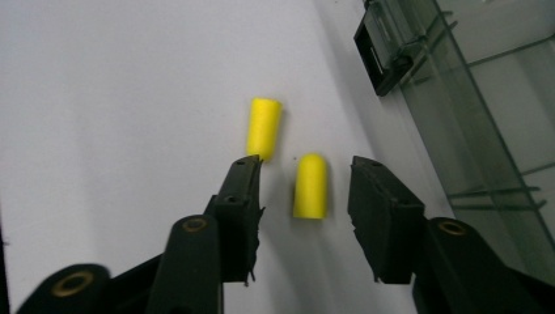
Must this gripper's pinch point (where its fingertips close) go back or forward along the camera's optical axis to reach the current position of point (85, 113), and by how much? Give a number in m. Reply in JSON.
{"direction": "forward", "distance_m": 0.019}

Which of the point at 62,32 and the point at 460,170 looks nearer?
the point at 460,170

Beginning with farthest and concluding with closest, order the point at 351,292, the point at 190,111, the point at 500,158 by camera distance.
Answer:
the point at 190,111
the point at 351,292
the point at 500,158

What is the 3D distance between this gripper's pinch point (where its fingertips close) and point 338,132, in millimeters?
23

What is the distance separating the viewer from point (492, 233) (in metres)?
0.079

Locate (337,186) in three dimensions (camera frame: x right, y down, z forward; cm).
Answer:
(2.3, 1.2, 11.1)

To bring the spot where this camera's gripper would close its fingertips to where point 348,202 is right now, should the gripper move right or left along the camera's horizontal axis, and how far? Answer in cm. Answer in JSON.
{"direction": "right", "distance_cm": 1.8}

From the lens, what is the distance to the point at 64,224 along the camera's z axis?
0.401 feet

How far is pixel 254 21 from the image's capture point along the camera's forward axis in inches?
5.07

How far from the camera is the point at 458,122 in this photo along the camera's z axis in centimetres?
7.7

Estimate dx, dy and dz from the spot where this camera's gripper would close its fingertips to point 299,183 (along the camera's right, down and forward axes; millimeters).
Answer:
(-1, 3, -8)

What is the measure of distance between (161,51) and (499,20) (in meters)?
0.145

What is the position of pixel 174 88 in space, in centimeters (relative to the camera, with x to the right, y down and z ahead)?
(-4.6, -3.1, 12.7)

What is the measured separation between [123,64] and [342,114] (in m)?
0.103

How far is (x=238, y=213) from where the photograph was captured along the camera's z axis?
0.067 meters

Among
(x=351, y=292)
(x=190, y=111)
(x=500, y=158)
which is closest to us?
(x=500, y=158)

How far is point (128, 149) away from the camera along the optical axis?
0.125m

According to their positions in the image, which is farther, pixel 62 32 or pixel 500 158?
pixel 62 32

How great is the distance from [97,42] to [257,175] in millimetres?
113

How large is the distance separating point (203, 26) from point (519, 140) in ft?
0.455

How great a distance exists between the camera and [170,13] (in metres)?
0.135

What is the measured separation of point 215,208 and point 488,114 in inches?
2.82

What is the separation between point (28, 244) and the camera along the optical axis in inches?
4.84

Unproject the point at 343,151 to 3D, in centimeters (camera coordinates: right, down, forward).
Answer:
(2.7, -0.2, 11.4)

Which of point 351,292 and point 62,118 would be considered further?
point 62,118

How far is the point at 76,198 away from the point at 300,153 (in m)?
0.100

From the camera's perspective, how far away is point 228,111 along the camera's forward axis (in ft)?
0.401
